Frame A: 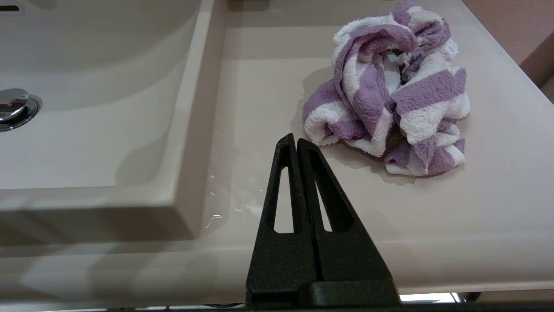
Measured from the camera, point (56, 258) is 21.1 centimetres away.
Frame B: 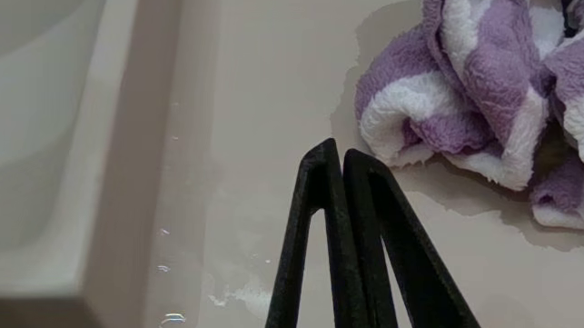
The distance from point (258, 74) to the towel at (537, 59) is 13.6 centimetres.
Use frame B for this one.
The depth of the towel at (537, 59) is 23.5 centimetres.
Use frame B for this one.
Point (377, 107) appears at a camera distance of 24.6 centimetres.
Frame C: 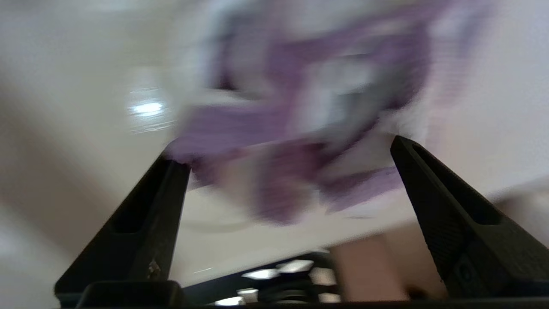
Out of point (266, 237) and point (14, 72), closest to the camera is point (14, 72).
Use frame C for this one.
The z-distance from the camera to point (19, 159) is 17.5 centimetres.
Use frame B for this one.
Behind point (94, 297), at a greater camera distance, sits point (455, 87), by 5.1 centimetres.
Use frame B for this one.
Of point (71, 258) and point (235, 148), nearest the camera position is point (71, 258).
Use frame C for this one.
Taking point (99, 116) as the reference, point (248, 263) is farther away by 9.1 centimetres.
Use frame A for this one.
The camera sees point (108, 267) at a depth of 20.7 centimetres.
